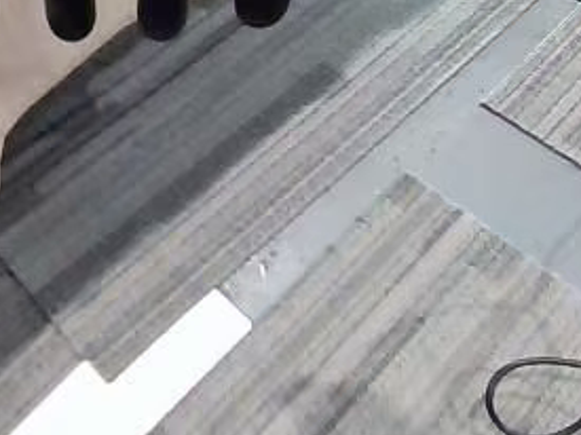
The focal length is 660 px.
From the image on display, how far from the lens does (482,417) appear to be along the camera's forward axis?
1.977 ft

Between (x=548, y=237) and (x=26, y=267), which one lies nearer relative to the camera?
(x=26, y=267)

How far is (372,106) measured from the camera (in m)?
0.733

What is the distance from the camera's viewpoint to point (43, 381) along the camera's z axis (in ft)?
1.824

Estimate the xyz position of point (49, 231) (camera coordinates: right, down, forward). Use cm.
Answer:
(-23.2, 1.5, 61.4)

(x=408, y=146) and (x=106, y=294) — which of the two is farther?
(x=408, y=146)

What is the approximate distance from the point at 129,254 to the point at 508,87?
0.445 metres

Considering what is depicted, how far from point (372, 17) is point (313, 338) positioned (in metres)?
0.394

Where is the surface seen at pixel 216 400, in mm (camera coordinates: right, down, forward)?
(-64, 155, 572)

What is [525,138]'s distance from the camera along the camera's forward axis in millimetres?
739

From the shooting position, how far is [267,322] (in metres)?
0.609

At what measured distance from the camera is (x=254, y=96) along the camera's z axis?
0.718 m

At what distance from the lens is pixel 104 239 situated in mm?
619

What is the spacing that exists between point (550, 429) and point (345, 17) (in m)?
0.464

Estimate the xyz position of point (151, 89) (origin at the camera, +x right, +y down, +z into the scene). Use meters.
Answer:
(-0.152, -0.141, 0.706)

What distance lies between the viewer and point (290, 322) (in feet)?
2.007

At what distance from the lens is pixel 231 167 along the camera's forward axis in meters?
0.673

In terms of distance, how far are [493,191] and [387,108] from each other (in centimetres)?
13.2

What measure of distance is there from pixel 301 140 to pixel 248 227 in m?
0.116

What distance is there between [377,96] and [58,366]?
17.02 inches

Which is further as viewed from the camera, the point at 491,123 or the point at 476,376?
the point at 491,123
